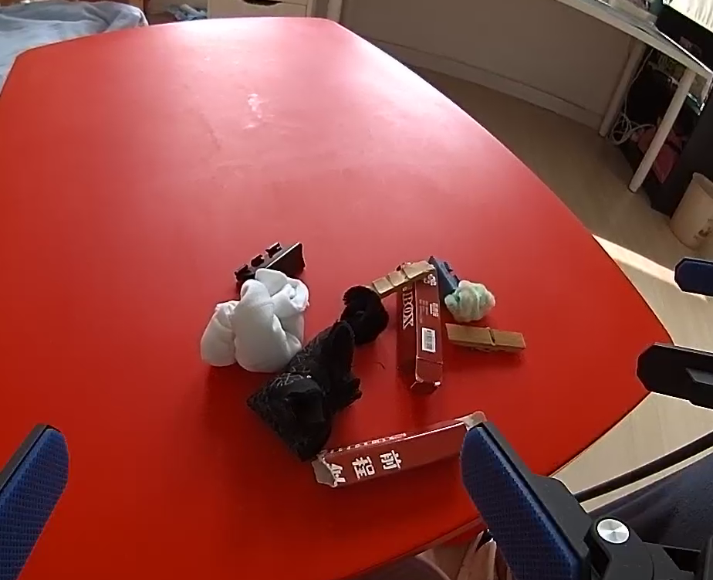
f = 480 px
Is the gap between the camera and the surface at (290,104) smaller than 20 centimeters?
no
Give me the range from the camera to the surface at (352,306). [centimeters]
roughly 27.3 centimeters
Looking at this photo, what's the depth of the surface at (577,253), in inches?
roughly 15.5 inches
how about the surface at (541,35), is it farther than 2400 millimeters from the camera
no
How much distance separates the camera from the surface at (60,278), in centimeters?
roughly 25.8 centimeters
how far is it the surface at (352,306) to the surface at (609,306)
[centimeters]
roughly 23.1 centimeters
